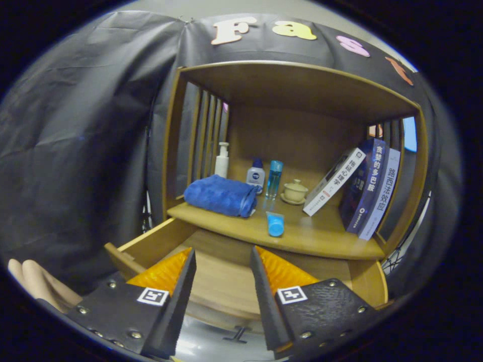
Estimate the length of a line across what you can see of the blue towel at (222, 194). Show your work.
Physical span ≈ 17.4 cm
Edge pixels: (189, 185), (255, 204)
Span in pixels = √((255 − 189)² + (204 − 185)²) = 69 px
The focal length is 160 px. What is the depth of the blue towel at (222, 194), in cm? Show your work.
Distance = focal length × physical span ÷ span in pixels = 160 × 17.4 ÷ 69 = 40.3 cm
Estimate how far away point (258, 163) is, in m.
0.561
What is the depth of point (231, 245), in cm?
47.0
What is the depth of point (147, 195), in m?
0.780
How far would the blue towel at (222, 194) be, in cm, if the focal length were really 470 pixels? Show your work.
Distance = focal length × physical span ÷ span in pixels = 470 × 17.4 ÷ 69 = 118.5 cm
